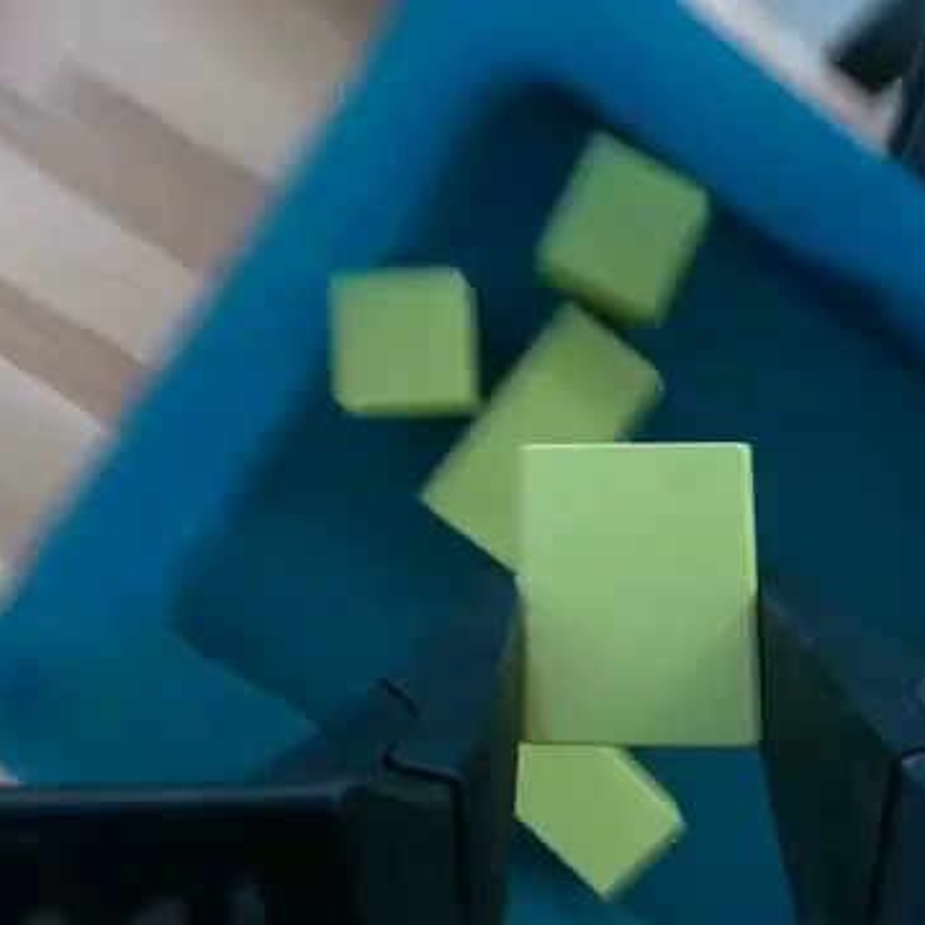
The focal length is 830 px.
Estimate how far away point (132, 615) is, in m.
0.199
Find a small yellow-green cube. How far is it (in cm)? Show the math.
Position in the image: (404, 309)
Edge pixels: (405, 271), (405, 414)
Size in pixels = 414 - 271 = 143 px
Real size ≈ 3.1 cm
Depth = focal length · real size / size in pixels = 830 · 3.1 / 143 = 18.0 cm
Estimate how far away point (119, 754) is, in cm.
16.7
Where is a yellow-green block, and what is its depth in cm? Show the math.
Position in the image: (638, 510)
Edge pixels: (634, 445), (640, 743)
Size in pixels = √((640 - 634)² + (743 - 445)²) = 298 px
Real size ≈ 3.6 cm
Depth = focal length · real size / size in pixels = 830 · 3.6 / 298 = 10.0 cm
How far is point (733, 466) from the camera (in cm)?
10.2
